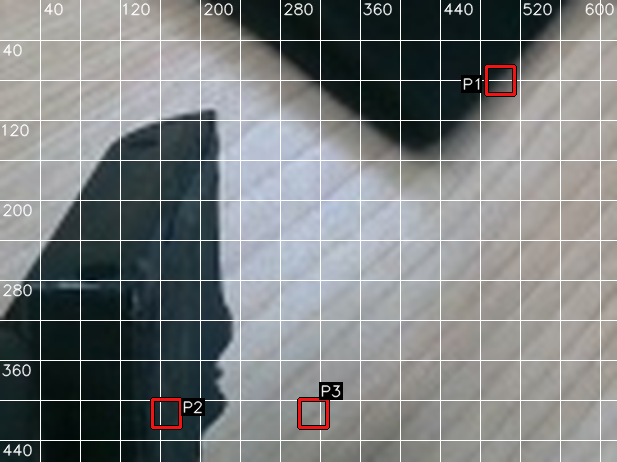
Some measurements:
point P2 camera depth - 8 centimeters.
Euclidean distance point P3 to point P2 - 7 centimeters.
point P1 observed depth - 19 centimeters.
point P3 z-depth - 15 centimeters.
